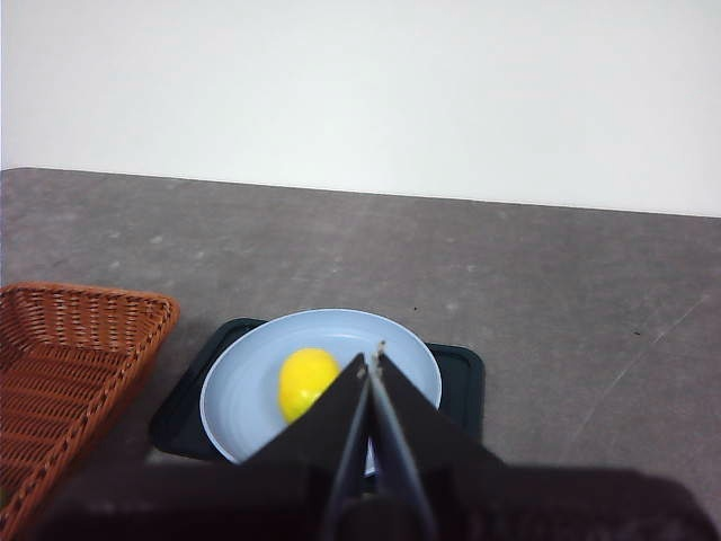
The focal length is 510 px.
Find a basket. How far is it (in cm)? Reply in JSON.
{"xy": [79, 344], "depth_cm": 49.8}
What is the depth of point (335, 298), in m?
0.58
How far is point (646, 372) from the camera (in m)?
0.47
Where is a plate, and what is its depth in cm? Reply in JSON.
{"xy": [241, 417], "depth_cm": 42.3}
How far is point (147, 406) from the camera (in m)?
0.45
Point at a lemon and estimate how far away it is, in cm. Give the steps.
Location: (311, 369)
Endpoints: (279, 404), (325, 351)
Span in the image = sqrt((325 - 279)**2 + (404 - 351)**2) = 70 px
Actual span ~ 5.4 cm
Depth = focal length * actual span / span in the image = 510 * 5.4 / 70 = 39.3 cm
